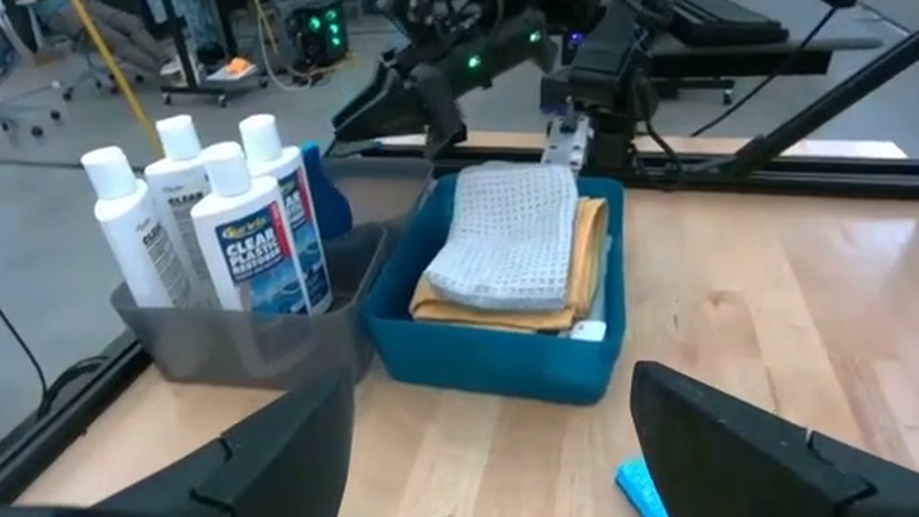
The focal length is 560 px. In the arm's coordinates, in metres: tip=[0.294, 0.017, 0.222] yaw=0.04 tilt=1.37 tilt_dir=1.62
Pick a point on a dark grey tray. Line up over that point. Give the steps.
Dark grey tray: pixel (224, 339)
Where the gripper would land: below the picture
Error right in the picture ≈ -0.176 m
Error up in the picture ≈ 0.246 m
Picture right, in the arm's axes = (cos(yaw), sin(yaw)) = (cos(0.04), sin(0.04)) = (0.999, 0.040)
Picture up, in the arm's axes = (-sin(yaw), cos(yaw)) = (-0.040, 0.999)
Move = error right * picture right + error up * picture up = -0.176 * (0.999, 0.040) + 0.246 * (-0.040, 0.999) = (-0.186, 0.239) m
Goal = tip + move = (0.294, 0.017) + (-0.186, 0.239) = (0.108, 0.256) m
Distance to move = sqrt((-0.186)^2 + 0.239^2) = 0.303 m
Lined up already (within 0.02 m)? 0.303 >= 0.02, so no
